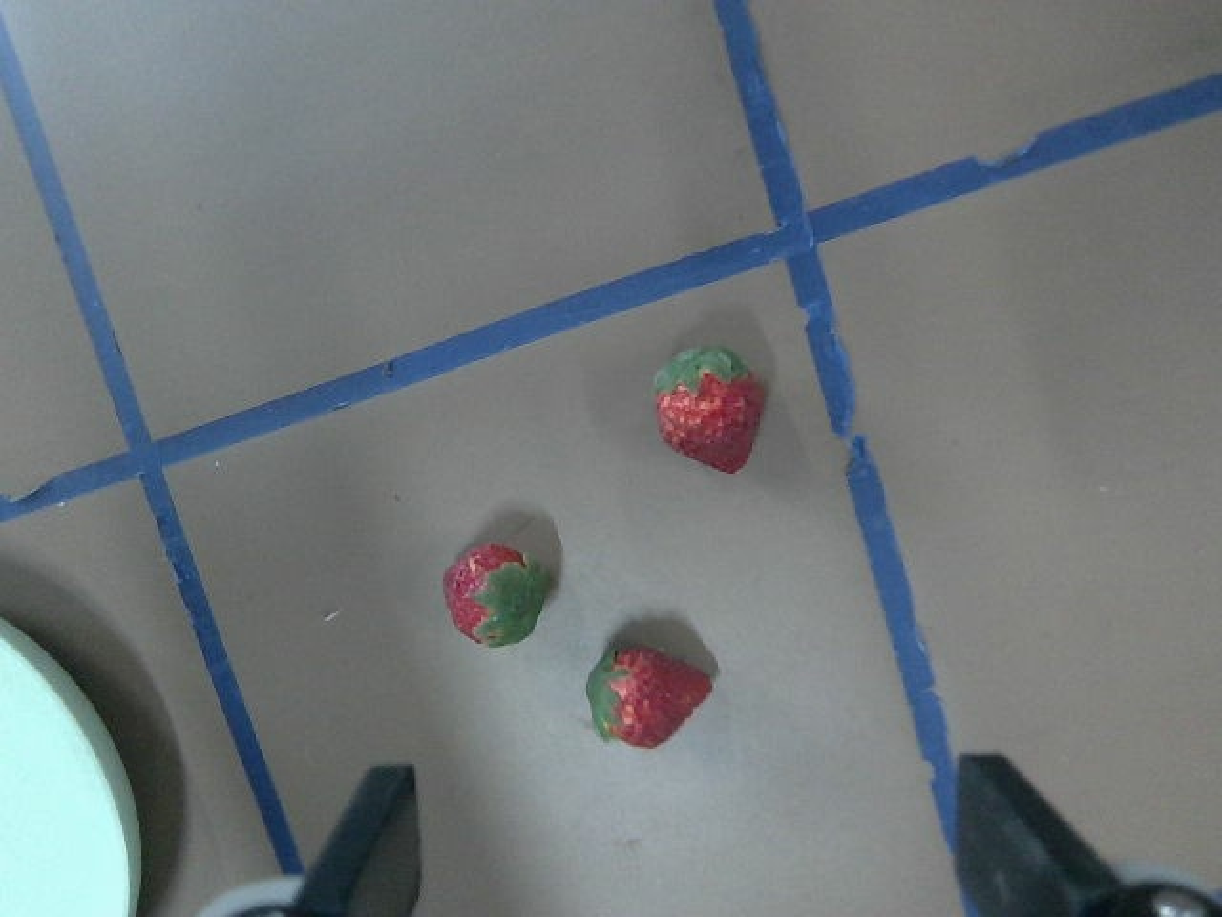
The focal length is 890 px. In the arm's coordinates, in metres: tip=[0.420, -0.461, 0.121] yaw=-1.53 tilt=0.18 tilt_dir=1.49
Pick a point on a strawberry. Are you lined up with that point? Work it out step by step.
Strawberry: at (642, 692)
Where the gripper would land: (727, 603)
Offset right in the image ≈ -0.024 m
Offset up in the image ≈ -0.022 m
Image right, in the arm's axes = (cos(yaw), sin(yaw)) = (cos(-1.53), sin(-1.53)) = (0.041, -0.999)
Image up, in the arm's axes = (-sin(yaw), cos(yaw)) = (0.999, 0.041)
Move = offset right * image right + offset up * image up = -0.024 * (0.041, -0.999) + (-0.022) * (0.999, 0.041) = (-0.023, 0.023) m
New position = tip + move = (0.420, -0.461) + (-0.023, 0.023) = (0.397, -0.438) m
Length of the move = sqrt((-0.023)^2 + 0.023^2) = 0.033 m
Lined up (within 0.02 m)? 0.033 >= 0.02, so no
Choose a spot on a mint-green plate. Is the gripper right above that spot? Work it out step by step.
Mint-green plate: at (69, 830)
Where the gripper would land: (727, 603)
Offset right in the image ≈ -0.251 m
Offset up in the image ≈ -0.094 m
Image right, in the arm's axes = (cos(yaw), sin(yaw)) = (cos(-1.53), sin(-1.53)) = (0.041, -0.999)
Image up, in the arm's axes = (-sin(yaw), cos(yaw)) = (0.999, 0.041)
Move = offset right * image right + offset up * image up = -0.251 * (0.041, -0.999) + (-0.094) * (0.999, 0.041) = (-0.104, 0.247) m
New position = tip + move = (0.420, -0.461) + (-0.104, 0.247) = (0.316, -0.214) m
Length of the move = sqrt((-0.104)^2 + 0.247^2) = 0.268 m
Lined up (within 0.02 m)? 0.268 >= 0.02, so no
